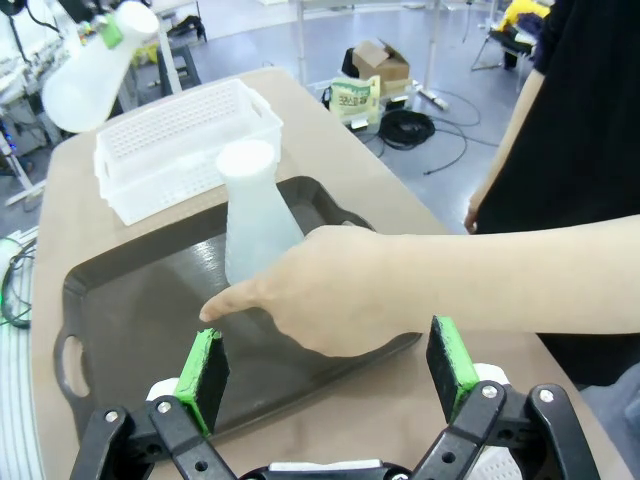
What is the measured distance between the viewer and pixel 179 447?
7.4cm

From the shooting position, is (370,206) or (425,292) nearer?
(425,292)

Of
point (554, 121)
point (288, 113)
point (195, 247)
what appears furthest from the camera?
point (288, 113)

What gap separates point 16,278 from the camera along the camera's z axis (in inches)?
24.08

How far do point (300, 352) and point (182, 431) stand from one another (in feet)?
0.975

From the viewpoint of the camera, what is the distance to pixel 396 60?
205.2 centimetres

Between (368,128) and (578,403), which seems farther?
(368,128)

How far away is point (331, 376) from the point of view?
352mm

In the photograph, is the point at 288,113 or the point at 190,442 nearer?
the point at 190,442

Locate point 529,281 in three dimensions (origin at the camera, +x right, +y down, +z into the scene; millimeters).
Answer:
(121, 18, 186)

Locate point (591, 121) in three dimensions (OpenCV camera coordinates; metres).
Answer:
(0.265, -0.126, 0.268)

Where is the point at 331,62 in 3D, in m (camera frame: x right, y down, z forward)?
(0.093, -1.621, 2.853)

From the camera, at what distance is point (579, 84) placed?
10.78 inches

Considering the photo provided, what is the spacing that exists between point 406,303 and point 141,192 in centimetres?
40.9

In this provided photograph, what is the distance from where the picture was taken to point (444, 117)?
2.173 metres

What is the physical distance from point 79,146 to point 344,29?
11.958ft

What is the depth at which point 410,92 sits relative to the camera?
212.6 cm

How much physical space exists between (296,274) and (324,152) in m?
0.392

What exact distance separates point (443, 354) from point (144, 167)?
0.632 m

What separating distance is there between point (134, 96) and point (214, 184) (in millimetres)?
2411

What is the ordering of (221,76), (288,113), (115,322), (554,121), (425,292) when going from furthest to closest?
(221,76)
(288,113)
(115,322)
(554,121)
(425,292)

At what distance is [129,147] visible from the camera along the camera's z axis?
0.590 metres

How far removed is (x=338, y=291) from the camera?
0.738 feet
